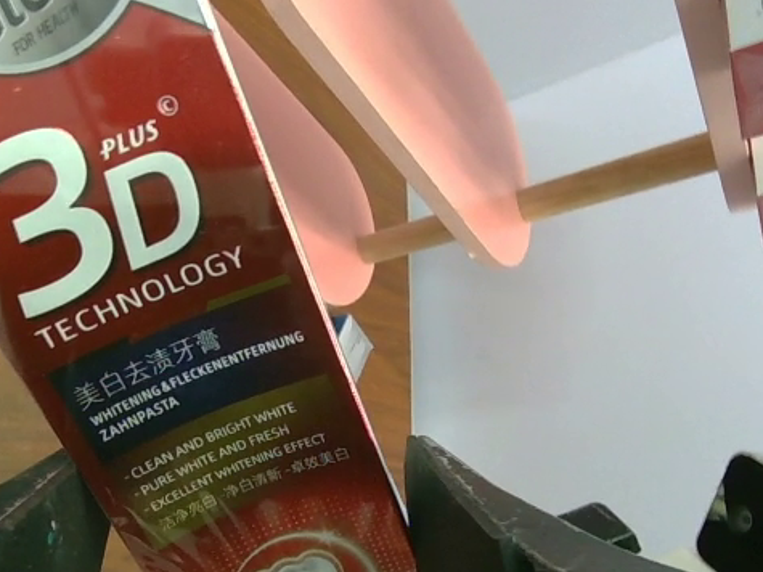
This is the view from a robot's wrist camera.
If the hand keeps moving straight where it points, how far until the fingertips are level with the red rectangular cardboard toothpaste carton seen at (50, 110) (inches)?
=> 0.4
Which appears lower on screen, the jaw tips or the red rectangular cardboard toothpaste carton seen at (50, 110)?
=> the jaw tips
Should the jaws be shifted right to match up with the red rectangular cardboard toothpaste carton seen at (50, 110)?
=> no
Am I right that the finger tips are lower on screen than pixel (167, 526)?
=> no
